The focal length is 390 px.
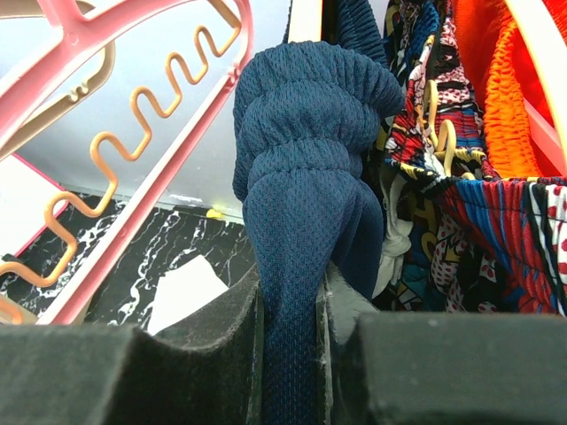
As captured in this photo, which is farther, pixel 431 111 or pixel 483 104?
pixel 483 104

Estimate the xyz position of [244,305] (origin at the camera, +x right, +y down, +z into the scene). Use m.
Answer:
(-0.009, 0.021, 0.088)

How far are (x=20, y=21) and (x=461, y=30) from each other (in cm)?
57.8

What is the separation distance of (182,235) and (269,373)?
621 mm

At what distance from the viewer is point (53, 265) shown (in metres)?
0.689

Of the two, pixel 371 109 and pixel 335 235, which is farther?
pixel 371 109

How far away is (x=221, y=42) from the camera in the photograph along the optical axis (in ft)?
1.592

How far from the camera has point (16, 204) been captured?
2.219 feet

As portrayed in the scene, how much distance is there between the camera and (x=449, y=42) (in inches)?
10.21

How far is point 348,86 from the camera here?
0.441ft

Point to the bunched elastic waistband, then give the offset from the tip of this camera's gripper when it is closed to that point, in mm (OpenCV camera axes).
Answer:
(315, 107), offset (6, -53, -24)

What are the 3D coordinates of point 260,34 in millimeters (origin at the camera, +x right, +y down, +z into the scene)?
(-26, -212, 460)

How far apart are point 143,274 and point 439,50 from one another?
1.858 ft

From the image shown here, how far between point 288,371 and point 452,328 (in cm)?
7.8

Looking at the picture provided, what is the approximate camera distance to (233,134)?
0.595 metres

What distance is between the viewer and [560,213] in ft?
0.308

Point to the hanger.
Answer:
[303, 19]

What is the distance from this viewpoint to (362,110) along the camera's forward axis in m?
0.136
